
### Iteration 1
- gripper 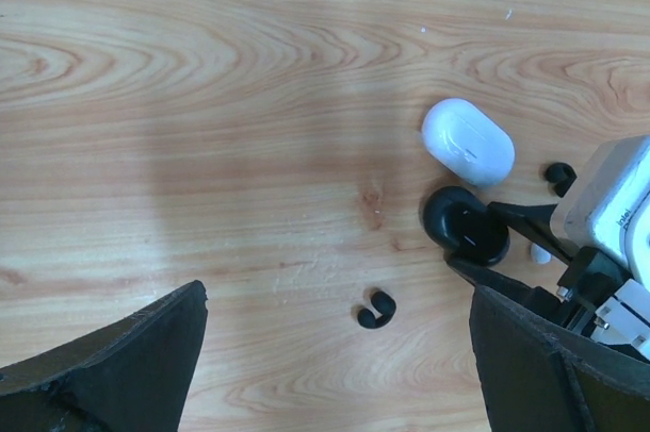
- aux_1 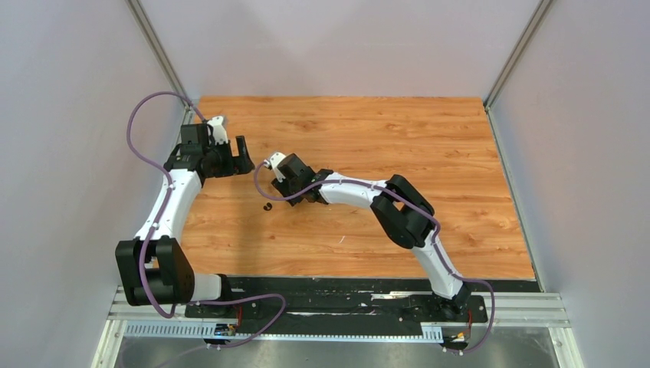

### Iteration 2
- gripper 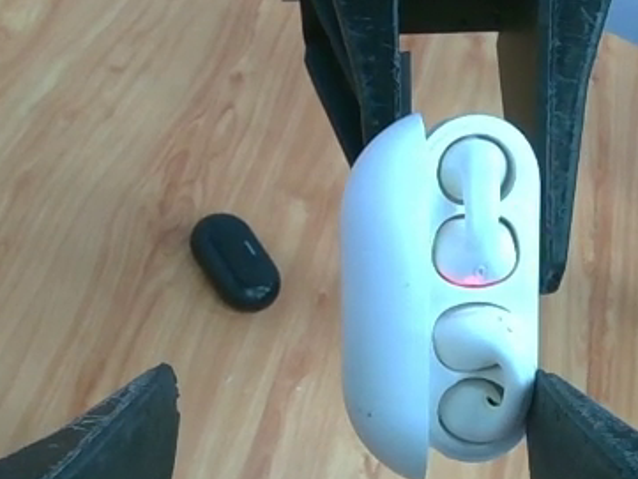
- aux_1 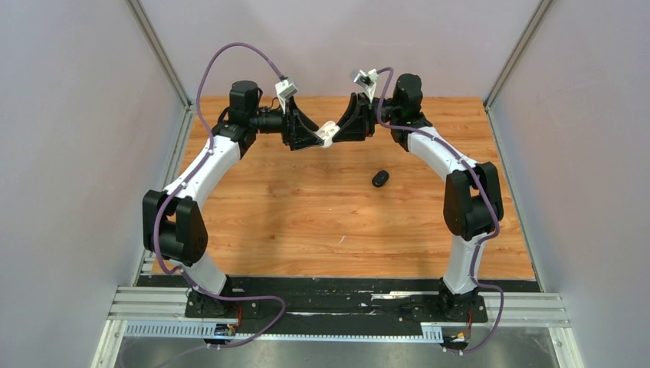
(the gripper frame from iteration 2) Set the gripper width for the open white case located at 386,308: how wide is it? About 1.4 inches
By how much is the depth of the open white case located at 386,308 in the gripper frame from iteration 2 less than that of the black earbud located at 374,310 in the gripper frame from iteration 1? 7.1 inches
